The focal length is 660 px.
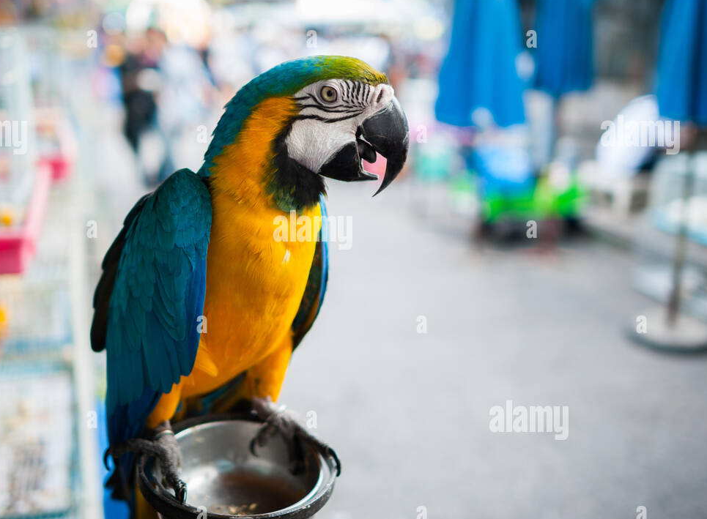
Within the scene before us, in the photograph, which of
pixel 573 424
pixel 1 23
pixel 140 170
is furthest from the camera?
pixel 140 170

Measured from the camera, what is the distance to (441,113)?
4961mm

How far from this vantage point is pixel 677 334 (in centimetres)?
457

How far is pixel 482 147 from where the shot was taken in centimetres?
644

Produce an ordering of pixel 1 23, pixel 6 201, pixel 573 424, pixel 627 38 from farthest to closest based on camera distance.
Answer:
pixel 627 38 → pixel 1 23 → pixel 573 424 → pixel 6 201

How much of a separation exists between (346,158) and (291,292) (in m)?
0.26

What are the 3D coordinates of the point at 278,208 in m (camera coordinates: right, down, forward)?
(-0.12, -0.08, 1.08)

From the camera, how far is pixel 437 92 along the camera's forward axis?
502cm

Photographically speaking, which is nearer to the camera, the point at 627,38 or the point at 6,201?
the point at 6,201

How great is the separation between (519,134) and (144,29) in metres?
4.53

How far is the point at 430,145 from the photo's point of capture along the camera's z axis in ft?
27.9

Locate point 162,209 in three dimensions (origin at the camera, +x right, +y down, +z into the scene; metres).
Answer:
(-0.31, -0.08, 1.07)

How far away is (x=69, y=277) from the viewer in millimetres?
2388

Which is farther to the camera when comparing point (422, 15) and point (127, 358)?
point (422, 15)

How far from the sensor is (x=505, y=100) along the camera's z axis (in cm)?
482

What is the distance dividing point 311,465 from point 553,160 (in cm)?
665

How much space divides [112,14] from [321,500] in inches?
634

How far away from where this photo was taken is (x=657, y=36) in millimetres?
10212

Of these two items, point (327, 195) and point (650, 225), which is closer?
point (327, 195)

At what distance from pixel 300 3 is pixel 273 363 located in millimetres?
5951

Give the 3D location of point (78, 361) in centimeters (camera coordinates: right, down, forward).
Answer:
(-104, 39, 242)

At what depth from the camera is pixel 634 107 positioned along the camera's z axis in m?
6.99

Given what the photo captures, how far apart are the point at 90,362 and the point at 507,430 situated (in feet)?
7.16
